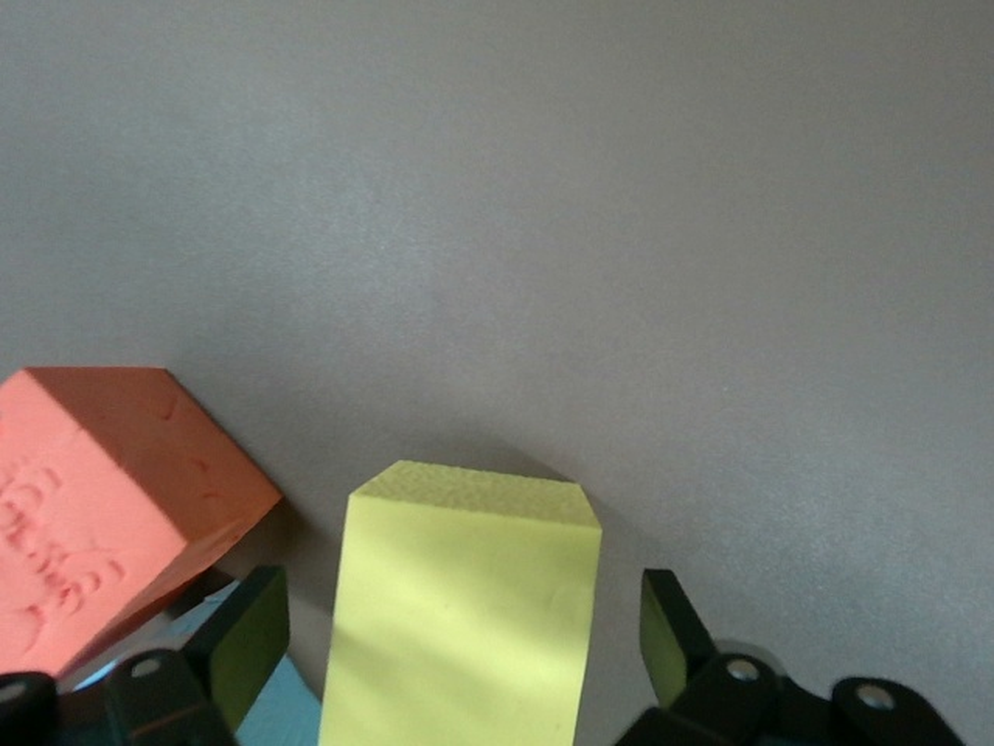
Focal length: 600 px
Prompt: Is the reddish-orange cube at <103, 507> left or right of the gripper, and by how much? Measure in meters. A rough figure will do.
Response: 0.09 left

